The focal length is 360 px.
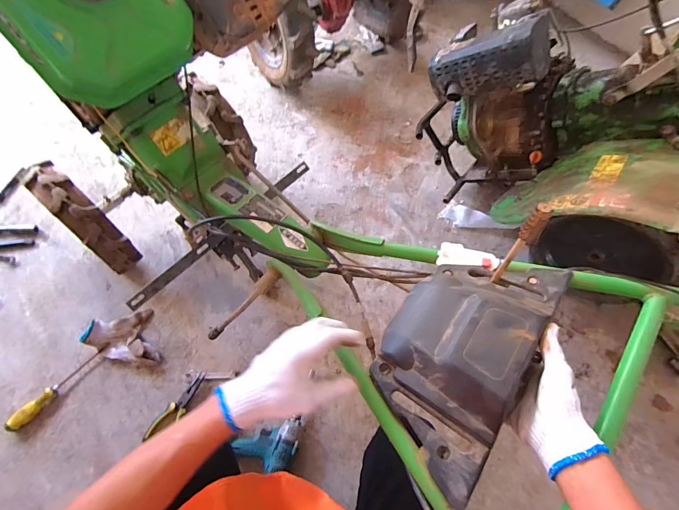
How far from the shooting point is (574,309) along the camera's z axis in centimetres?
101.8

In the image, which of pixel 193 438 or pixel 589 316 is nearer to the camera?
pixel 193 438

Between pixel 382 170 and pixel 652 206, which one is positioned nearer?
pixel 652 206

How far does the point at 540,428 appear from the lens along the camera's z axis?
1.339ft

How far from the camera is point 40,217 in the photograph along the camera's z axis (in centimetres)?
114.8

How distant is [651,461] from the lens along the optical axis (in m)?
0.84

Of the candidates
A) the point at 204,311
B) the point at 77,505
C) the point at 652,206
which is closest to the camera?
the point at 77,505

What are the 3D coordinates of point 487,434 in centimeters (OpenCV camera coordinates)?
(17.2, 21.0, 41.4)

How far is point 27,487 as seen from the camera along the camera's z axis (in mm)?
759

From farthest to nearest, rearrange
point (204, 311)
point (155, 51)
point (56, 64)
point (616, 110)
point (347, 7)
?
point (347, 7), point (204, 311), point (616, 110), point (155, 51), point (56, 64)

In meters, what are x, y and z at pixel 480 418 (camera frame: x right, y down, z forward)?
(0.167, 0.193, 0.419)

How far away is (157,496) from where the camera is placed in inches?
14.70

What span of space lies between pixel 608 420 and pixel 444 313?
0.23 metres

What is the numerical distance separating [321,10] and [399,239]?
2.879ft

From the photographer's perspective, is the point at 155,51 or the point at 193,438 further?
the point at 155,51

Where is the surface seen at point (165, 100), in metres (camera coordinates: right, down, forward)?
(-0.309, -0.270, 0.656)

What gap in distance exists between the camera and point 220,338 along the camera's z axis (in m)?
0.95

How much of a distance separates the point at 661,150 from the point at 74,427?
1416mm

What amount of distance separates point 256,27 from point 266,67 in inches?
34.84

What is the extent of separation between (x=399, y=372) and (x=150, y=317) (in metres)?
0.77

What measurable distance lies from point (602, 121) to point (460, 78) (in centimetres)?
33.0

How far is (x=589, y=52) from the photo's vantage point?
1.62 m

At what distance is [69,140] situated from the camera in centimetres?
125.7
